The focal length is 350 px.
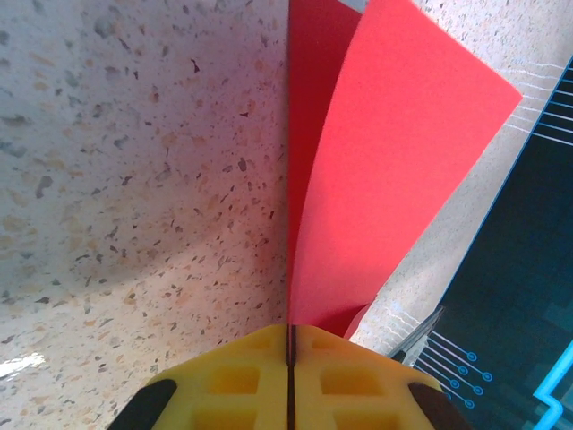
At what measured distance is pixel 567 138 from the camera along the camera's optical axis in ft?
1.833

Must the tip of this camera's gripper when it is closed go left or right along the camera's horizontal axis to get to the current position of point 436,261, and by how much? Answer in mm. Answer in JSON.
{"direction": "right", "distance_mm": 186}

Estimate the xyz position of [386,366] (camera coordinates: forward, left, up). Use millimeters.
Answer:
(67, -19, -29)

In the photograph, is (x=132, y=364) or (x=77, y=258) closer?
(x=77, y=258)

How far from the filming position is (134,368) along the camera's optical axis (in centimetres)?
11.6

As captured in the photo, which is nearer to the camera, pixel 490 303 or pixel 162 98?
pixel 162 98

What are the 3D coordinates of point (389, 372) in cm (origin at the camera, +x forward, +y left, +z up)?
(6.5, -1.9, -3.0)

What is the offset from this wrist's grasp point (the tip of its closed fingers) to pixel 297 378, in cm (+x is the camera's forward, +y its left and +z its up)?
(-3.0, -0.1, 0.4)

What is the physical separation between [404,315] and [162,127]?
0.425 m

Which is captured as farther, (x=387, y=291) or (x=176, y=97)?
(x=387, y=291)

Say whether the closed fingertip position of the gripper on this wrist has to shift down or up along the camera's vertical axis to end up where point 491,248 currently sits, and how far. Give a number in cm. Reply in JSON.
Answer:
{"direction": "down", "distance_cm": 2.8}

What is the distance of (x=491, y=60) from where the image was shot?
0.245 m

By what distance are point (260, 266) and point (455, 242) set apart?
41.4cm

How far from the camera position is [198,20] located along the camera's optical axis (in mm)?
80

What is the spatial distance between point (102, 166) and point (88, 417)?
8.5 centimetres

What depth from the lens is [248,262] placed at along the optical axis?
0.137m

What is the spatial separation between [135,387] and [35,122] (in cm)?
9.6

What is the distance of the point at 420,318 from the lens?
1.839ft

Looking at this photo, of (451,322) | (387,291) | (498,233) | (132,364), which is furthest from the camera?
(451,322)

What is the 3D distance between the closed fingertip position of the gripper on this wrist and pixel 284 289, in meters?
0.076

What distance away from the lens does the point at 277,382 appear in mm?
62

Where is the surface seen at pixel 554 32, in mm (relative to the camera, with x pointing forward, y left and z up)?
(347, -270, 183)

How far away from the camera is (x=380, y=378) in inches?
2.51

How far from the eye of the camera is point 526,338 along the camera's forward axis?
60.7 centimetres

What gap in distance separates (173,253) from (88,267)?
25 mm

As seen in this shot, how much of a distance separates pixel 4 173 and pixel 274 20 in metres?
0.074

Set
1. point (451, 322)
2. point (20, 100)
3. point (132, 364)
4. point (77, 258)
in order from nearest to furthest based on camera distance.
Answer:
1. point (20, 100)
2. point (77, 258)
3. point (132, 364)
4. point (451, 322)
